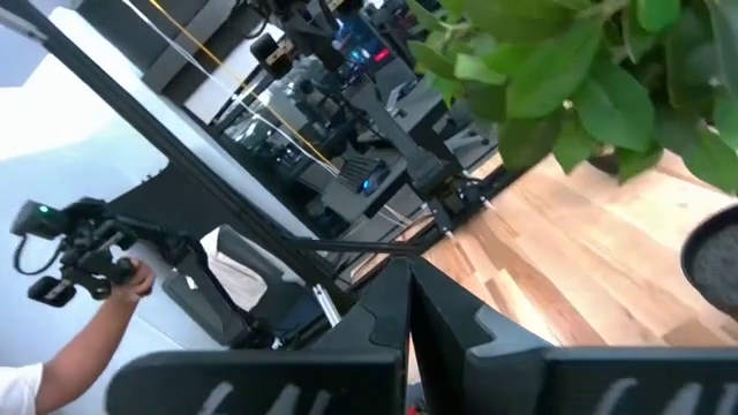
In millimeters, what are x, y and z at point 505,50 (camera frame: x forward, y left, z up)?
(157, -54, 67)

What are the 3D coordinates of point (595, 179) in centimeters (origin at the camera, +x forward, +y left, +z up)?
(62.8, -36.7, 4.9)

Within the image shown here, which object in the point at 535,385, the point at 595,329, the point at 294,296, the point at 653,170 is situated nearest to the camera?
the point at 535,385

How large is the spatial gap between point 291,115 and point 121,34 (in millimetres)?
1470

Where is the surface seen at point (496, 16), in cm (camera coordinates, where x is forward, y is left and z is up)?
(14.6, -4.7, 7.5)

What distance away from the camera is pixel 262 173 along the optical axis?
3.635m

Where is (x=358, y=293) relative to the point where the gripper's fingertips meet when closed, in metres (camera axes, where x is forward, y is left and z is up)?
(0.789, 0.057, -0.185)

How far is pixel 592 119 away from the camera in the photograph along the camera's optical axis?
167mm

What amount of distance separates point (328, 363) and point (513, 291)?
0.590 meters

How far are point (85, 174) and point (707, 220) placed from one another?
11.447ft

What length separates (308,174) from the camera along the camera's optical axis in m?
3.655

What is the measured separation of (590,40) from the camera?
5.86 inches

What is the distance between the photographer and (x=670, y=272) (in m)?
0.426

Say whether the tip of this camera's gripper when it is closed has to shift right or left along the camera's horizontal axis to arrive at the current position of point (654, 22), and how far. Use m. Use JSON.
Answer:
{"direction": "right", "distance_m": 0.086}

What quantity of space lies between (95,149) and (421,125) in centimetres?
288.6

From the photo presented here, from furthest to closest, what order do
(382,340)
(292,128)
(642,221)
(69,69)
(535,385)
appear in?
(292,128)
(69,69)
(642,221)
(382,340)
(535,385)

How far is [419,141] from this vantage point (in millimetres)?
1256

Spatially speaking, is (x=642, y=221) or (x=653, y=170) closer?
(x=642, y=221)

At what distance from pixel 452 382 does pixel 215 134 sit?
378.8cm

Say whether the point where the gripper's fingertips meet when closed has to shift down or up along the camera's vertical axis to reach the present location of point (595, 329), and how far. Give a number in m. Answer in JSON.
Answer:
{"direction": "down", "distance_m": 0.124}

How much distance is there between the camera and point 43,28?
66.3 cm

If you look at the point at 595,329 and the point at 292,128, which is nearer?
the point at 595,329

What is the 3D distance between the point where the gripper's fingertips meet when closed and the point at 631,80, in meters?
0.127

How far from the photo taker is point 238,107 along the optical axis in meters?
3.376

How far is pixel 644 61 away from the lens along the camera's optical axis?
0.150 metres

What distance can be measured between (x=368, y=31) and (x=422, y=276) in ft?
4.380

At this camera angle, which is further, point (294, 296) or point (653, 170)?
point (294, 296)
